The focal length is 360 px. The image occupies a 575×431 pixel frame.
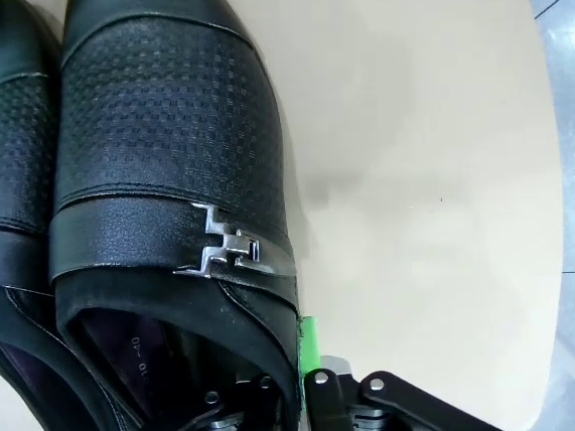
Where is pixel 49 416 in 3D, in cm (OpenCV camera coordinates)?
(-11.9, 9.9, 13.4)

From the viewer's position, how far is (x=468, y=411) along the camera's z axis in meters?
0.210

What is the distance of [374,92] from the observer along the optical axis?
0.163m

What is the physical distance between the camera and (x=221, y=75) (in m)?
0.127

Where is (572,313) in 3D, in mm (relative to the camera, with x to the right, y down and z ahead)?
(1140, 389, 1106)

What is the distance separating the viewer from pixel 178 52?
4.77 inches

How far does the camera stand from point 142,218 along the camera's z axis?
100 millimetres

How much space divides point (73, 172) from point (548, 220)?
23.1 cm

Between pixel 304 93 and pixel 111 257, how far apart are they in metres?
0.116

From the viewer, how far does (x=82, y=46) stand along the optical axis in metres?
0.123

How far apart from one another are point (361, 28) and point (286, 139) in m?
0.065

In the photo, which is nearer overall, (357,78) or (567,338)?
(357,78)

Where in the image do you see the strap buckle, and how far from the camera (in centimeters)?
(222, 250), 10.4 centimeters

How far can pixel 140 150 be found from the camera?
0.113m

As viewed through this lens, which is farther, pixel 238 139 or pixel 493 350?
pixel 493 350

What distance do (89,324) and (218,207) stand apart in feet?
0.198

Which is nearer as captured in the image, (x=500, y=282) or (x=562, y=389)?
(x=500, y=282)

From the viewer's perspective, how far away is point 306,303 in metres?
0.195
